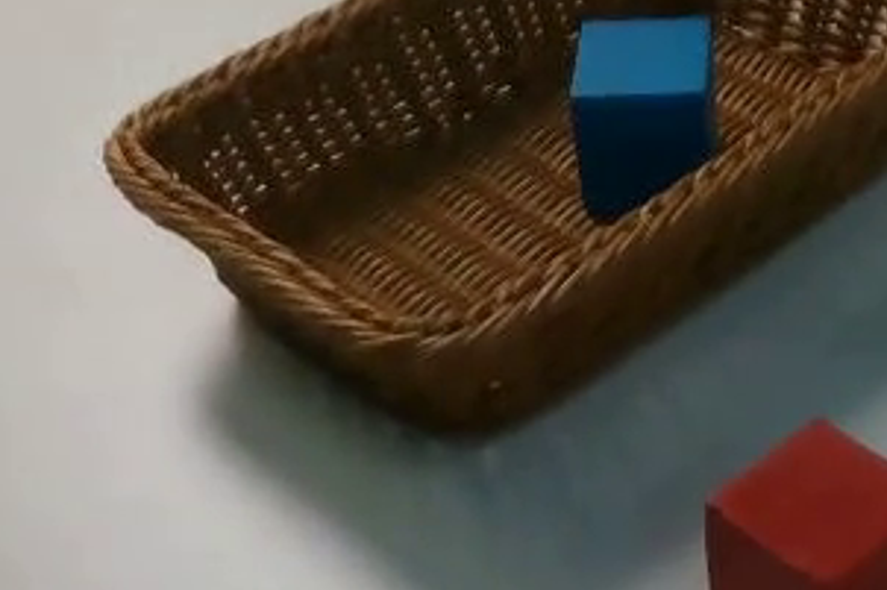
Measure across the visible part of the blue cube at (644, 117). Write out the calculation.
Actual span ≈ 4.9 cm
Edges: (574, 120), (712, 115)
Apparent span = √((712 - 574)² + (120 - 115)²) = 138 px
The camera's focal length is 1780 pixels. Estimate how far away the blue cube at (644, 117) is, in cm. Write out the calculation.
Depth = focal length · actual span / apparent span = 1780 · 4.9 / 138 = 63.2 cm
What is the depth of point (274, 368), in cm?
64.0
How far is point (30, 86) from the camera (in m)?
0.784
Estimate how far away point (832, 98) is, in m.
0.621
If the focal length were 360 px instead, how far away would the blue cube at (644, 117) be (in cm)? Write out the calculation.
Depth = focal length · actual span / apparent span = 360 · 4.9 / 138 = 12.8 cm
